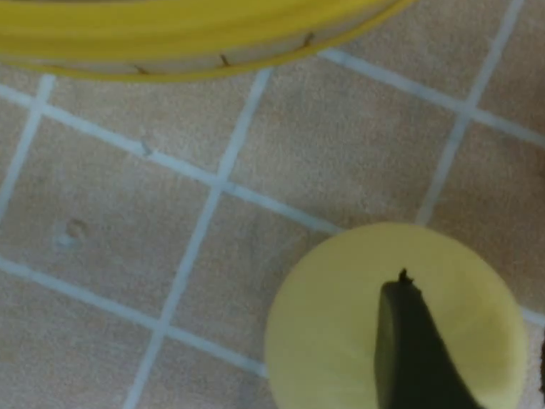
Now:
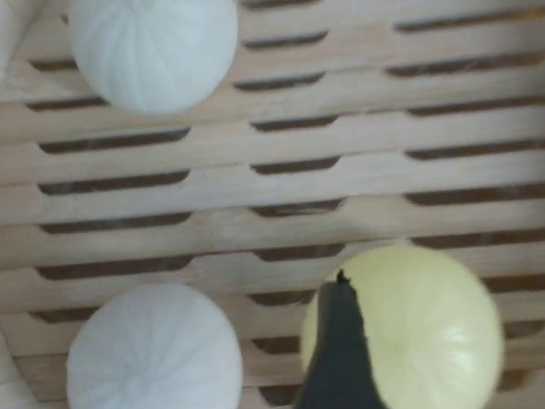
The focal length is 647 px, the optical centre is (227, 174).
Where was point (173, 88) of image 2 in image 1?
out of view
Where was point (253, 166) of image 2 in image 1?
out of view
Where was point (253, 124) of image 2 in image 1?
out of view
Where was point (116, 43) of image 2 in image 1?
out of view
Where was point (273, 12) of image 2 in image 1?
out of view
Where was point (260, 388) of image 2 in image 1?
out of view
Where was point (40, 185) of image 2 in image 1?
out of view
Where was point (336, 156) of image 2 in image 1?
out of view
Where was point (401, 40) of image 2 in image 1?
out of view
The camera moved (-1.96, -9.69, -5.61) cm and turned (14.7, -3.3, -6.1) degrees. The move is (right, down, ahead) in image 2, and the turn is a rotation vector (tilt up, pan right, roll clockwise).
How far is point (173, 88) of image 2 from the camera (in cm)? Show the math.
In image 1: out of view, so can't triangulate
Depth ≈ 19.3 cm
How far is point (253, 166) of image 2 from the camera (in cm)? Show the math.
In image 1: out of view, so can't triangulate
Depth ≈ 21.5 cm
